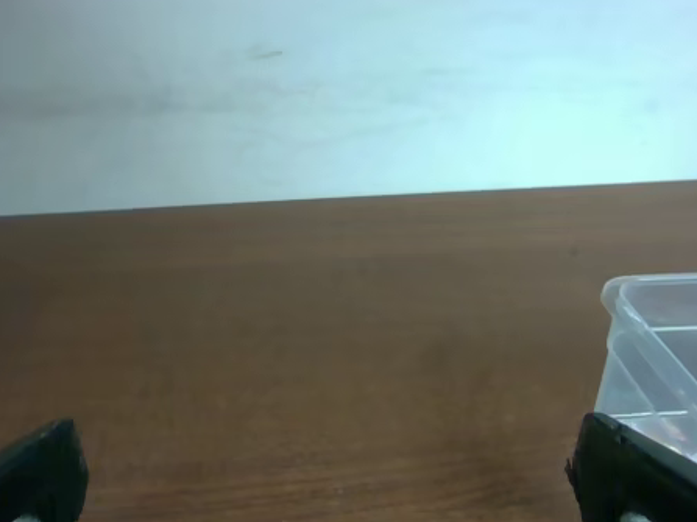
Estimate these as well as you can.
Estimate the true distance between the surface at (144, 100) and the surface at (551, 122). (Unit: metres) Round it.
0.47 m
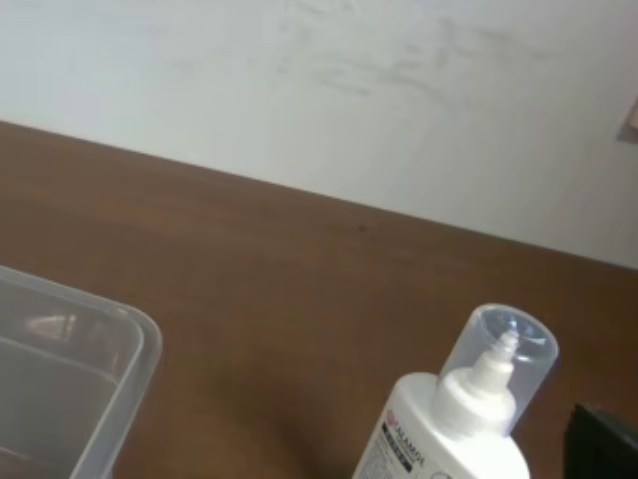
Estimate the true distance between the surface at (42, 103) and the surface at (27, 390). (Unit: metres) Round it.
0.41 m
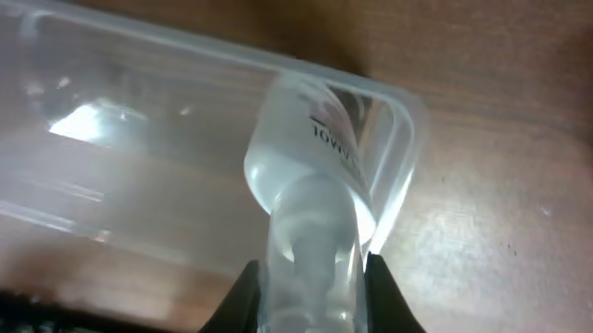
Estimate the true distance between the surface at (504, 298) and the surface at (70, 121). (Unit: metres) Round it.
0.45 m
